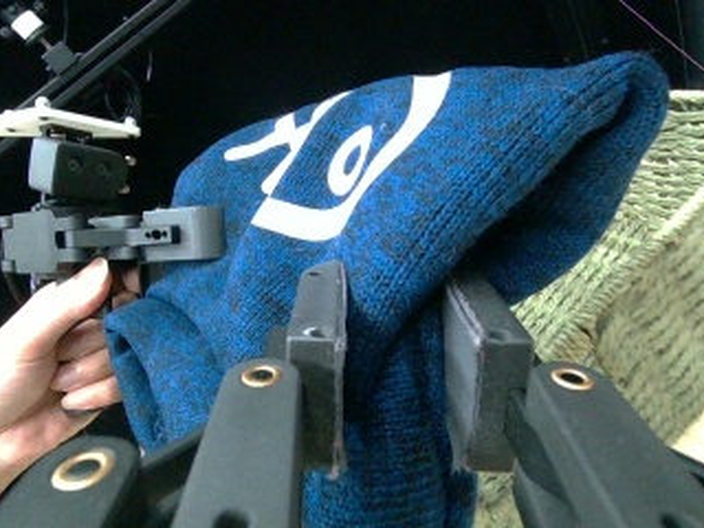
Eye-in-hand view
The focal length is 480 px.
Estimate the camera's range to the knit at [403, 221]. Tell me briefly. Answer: 3.5 inches from the camera.
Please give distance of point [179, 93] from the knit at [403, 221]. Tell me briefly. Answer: It's about 38.7 inches.
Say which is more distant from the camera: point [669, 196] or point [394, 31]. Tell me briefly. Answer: Point [394, 31], I'd say.
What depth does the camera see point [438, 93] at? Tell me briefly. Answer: Close to 4.3 inches.
